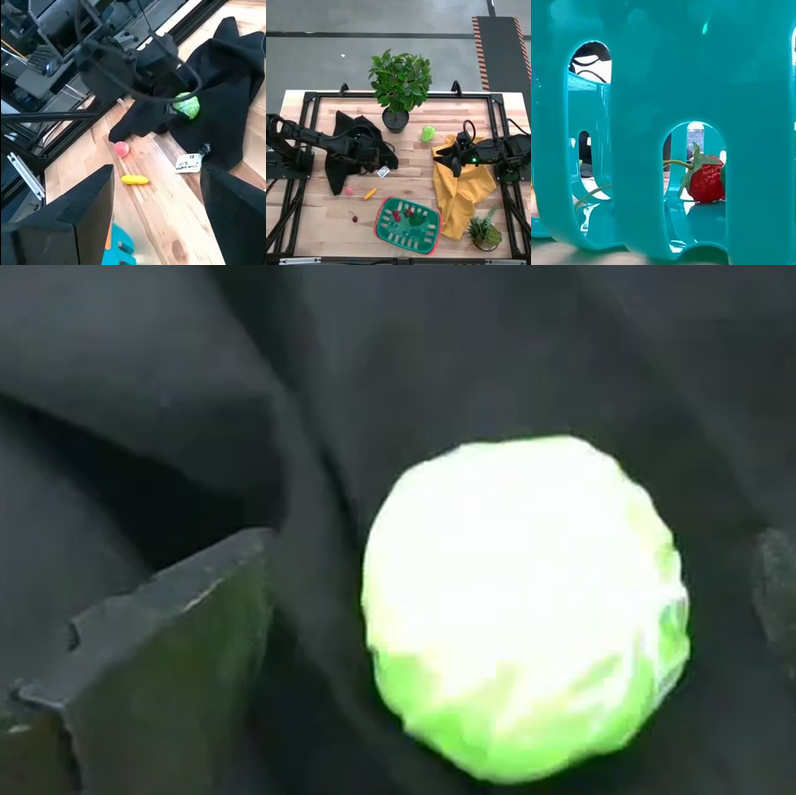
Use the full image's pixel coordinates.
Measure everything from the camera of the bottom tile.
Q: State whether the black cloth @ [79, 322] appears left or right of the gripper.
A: Left.
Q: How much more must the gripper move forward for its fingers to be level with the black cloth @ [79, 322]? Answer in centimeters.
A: 1.6 cm.
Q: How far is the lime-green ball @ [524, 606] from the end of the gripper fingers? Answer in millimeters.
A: 14 mm.
